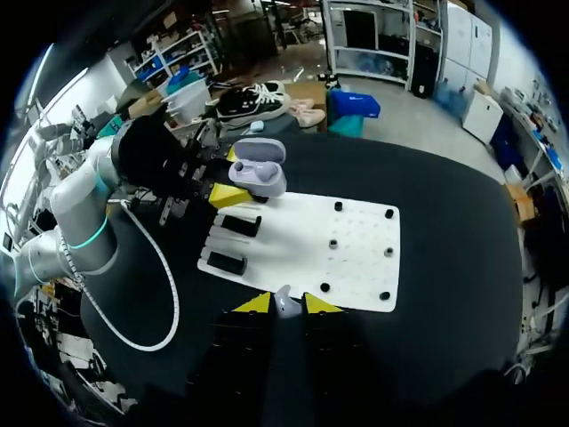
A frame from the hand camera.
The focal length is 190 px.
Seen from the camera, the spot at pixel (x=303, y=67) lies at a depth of 263.7 centimeters.
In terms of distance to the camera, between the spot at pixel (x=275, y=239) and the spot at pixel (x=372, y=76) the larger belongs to the spot at pixel (x=372, y=76).
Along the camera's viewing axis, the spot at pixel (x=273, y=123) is 64.5 centimeters out.
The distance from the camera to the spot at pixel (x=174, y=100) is 113.9 centimeters.
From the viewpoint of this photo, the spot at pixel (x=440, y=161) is 30.1 centimeters away.
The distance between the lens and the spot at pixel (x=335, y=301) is 21.9 centimeters.
